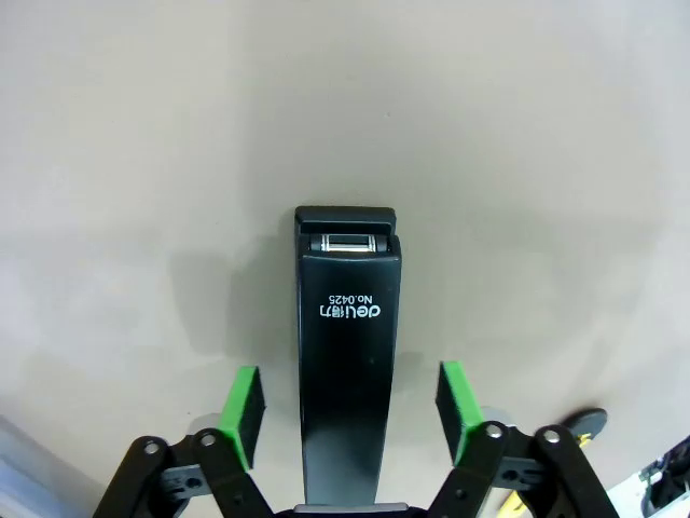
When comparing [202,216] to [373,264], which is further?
[202,216]

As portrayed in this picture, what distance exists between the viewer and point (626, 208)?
0.131 m

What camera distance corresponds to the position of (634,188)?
4.98 inches

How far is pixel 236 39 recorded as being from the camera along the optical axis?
0.316ft

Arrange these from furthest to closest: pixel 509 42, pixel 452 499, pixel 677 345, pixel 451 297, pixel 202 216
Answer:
pixel 677 345
pixel 451 297
pixel 202 216
pixel 509 42
pixel 452 499

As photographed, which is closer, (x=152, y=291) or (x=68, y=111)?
(x=68, y=111)

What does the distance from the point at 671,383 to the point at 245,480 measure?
29.1 cm

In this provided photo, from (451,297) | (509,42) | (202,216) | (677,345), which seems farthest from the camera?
(677,345)

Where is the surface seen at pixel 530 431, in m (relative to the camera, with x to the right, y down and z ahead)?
(0.112, 0.099, 0.203)

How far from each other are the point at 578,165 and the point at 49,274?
214 mm

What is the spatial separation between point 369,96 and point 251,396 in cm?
10.3

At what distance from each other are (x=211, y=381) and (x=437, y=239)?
0.378ft

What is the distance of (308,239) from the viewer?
110 millimetres

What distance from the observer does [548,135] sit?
0.115m

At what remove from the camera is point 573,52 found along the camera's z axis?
0.328ft

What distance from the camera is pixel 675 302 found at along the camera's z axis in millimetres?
162

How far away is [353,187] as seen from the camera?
4.82 inches

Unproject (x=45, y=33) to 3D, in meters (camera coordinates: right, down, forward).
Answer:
(-0.100, -0.078, 0.084)

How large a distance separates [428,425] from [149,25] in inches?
8.28

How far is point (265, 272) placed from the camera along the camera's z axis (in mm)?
137

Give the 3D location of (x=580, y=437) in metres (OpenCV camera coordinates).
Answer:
(0.149, 0.108, 0.199)

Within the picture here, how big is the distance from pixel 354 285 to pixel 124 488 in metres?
0.081

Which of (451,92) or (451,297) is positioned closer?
(451,92)
